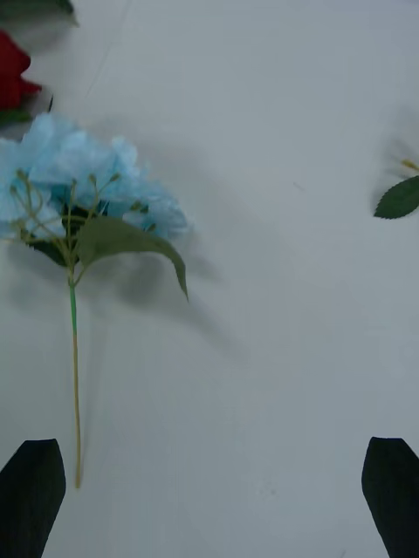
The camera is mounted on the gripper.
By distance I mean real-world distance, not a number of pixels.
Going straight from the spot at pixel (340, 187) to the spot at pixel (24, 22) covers 0.37 meters.
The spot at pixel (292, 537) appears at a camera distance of 0.26 meters.
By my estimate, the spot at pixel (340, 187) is 0.29 meters from the camera.
